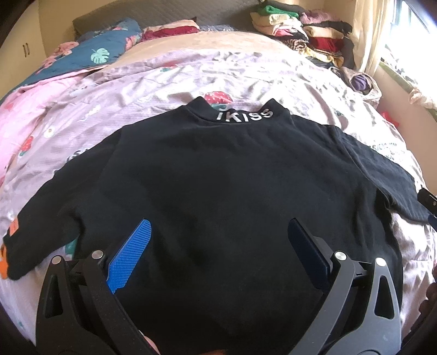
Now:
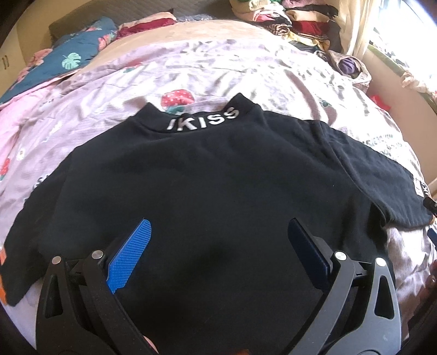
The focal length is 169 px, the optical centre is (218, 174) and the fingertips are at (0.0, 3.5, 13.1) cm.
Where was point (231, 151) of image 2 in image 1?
[269, 141]
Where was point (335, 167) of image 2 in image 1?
[348, 161]
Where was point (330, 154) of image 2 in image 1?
[344, 151]
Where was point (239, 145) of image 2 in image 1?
[275, 138]
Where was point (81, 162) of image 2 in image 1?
[133, 138]
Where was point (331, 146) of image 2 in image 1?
[344, 145]
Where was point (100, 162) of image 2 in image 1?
[155, 138]
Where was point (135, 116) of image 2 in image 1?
[187, 105]
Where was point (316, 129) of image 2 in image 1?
[332, 132]
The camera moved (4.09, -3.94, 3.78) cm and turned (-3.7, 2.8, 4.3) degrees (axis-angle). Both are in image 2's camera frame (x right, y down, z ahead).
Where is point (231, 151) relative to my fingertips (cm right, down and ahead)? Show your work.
Match in image 1: (269, 141)
Lens distortion: too large to triangulate
Estimated depth ≈ 17.7 cm
Right of the camera = (x - centre x) * depth / focal length = (231 - 218) * 17.7 / 169 = 1.4 cm
Down from the camera = (y - centre y) * depth / focal length = (151 - 174) * 17.7 / 169 = -2.4 cm
From the fingertips = (right, down, depth) - fingertips = (1.4, -2.4, 17.7) - (0.0, 3.5, 13.1) = (1.4, -5.9, 4.6) cm
If I closed now, would that point be between the fingertips? no
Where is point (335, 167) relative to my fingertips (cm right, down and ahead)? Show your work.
Match in image 1: (348, 161)
Lens distortion: too large to triangulate
Estimated depth ≈ 16.8 cm
Right of the camera ≈ 14.3 cm
Down from the camera ≈ -0.8 cm
From the fingertips = (right, down, depth) - fingertips = (14.3, -0.8, 16.8) - (0.0, 3.5, 13.1) = (14.3, -4.3, 3.7) cm
If I closed now, would that point be between the fingertips? no
